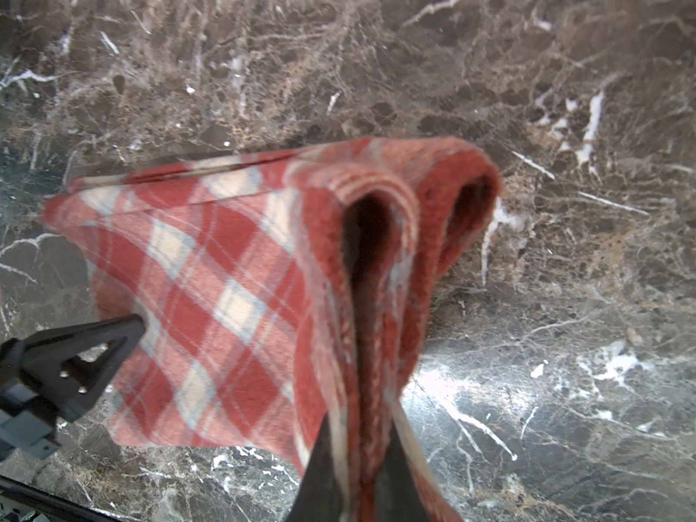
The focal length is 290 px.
What's the depth of pixel column 41, row 378 in this frame? (in centimeters) Digits only.
Answer: 24.7
what's the real distance pixel column 335, row 429 to pixel column 426, row 371
(in centimeters) Digits only.
Answer: 17.8
Estimate depth: pixel column 683, row 413. (in centimeters) Digits only.
Answer: 17.8
